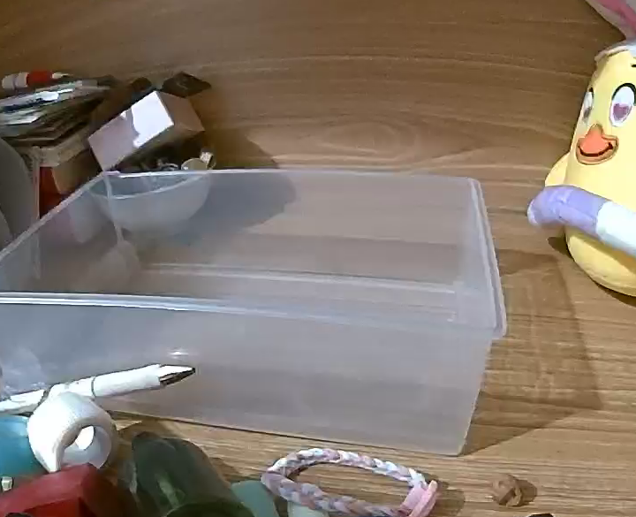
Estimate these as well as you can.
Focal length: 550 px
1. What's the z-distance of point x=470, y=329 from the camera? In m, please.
0.192
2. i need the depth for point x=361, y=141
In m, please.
0.458
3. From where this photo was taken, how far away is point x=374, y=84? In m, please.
0.433
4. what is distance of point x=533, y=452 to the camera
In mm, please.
229
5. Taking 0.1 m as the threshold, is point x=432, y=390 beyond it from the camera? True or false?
True.
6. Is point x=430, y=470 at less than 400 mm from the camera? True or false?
True.
